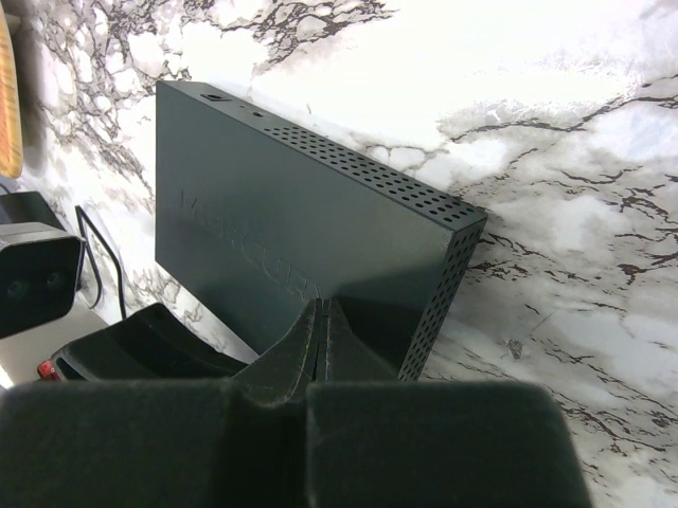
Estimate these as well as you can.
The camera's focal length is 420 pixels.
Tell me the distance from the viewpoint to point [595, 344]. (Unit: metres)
around 0.121 metres
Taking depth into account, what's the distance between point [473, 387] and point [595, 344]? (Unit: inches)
around 4.3 inches
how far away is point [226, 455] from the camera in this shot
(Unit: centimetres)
around 3.7 centimetres
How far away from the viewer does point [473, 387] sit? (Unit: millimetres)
around 34 millimetres
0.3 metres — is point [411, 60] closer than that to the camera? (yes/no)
yes
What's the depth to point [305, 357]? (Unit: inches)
around 3.7 inches
